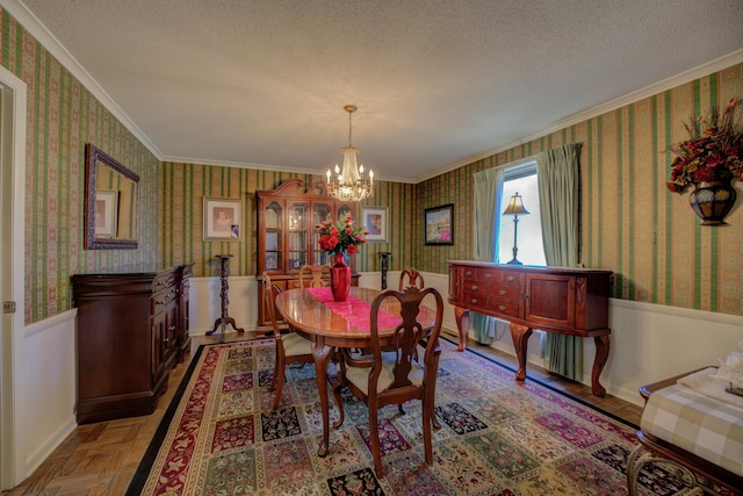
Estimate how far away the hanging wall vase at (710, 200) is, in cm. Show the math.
Edge pixels: (689, 202), (736, 202)
True span ≈ 30.3 cm
Span in pixels = 736 − 689 = 47 px
Focal length ≈ 300 px
Distance = focal length × true span ÷ span in pixels = 300 × 30.3 ÷ 47 = 193.4 cm
